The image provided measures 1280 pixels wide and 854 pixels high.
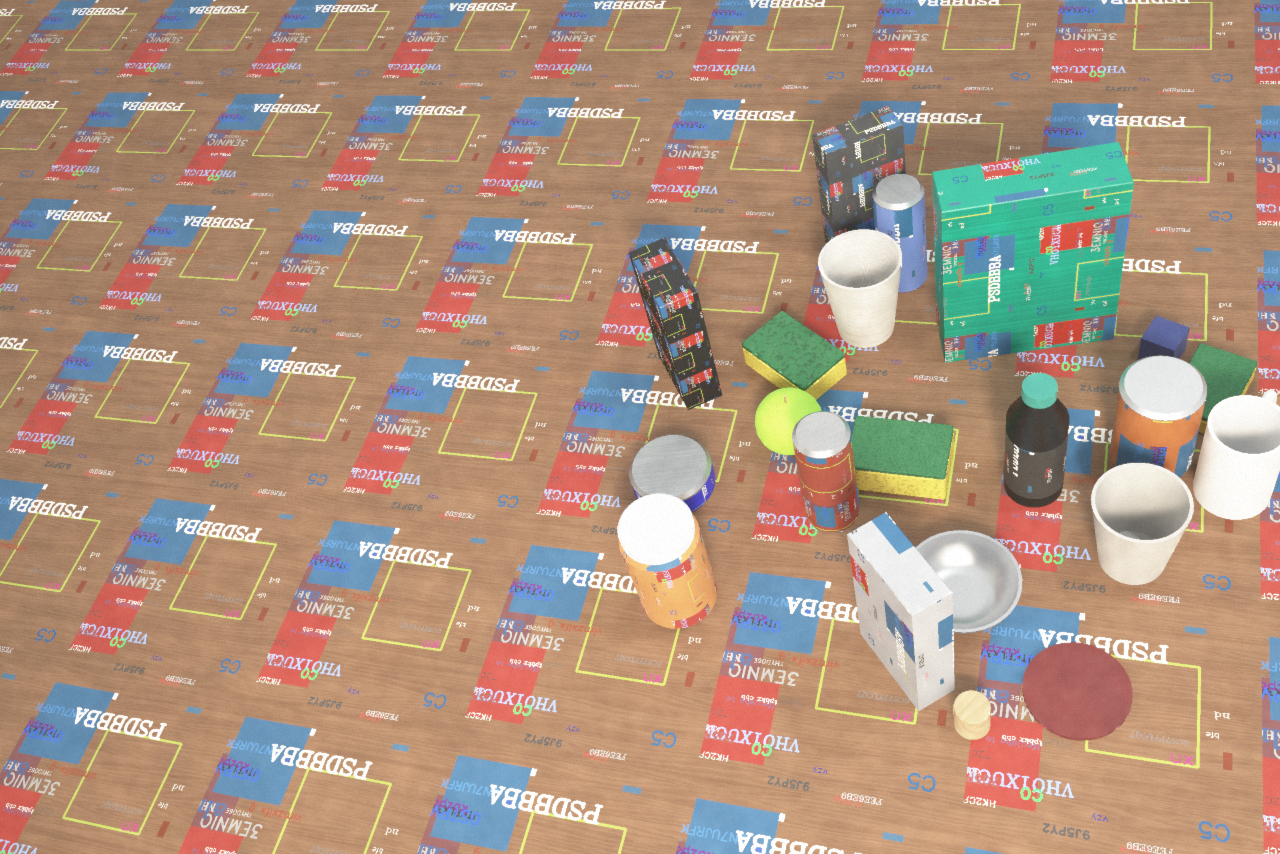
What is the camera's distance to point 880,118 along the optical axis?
4.513 feet

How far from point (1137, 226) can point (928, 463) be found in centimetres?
41.1

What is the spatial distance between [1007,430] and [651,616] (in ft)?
1.221

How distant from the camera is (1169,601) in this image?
3.830ft

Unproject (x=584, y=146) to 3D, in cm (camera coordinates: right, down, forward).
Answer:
(-7.2, -36.4, 170.1)

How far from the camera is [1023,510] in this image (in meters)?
1.252

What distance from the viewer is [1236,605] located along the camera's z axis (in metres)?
1.153

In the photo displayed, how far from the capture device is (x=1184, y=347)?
4.323 feet

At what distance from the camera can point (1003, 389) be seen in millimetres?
1341

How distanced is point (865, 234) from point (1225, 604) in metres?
0.502

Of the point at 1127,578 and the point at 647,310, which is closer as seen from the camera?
the point at 1127,578

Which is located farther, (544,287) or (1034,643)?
(544,287)

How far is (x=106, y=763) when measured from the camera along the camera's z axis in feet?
4.215

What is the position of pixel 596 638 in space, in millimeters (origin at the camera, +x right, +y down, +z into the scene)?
(-42, 203, 1260)

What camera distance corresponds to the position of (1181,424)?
116.2cm

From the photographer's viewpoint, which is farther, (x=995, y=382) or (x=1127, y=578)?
(x=995, y=382)

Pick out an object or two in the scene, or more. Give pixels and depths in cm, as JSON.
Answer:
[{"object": "bottle", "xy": [1036, 443], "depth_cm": 117.0}]

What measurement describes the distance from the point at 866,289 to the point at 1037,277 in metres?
0.165
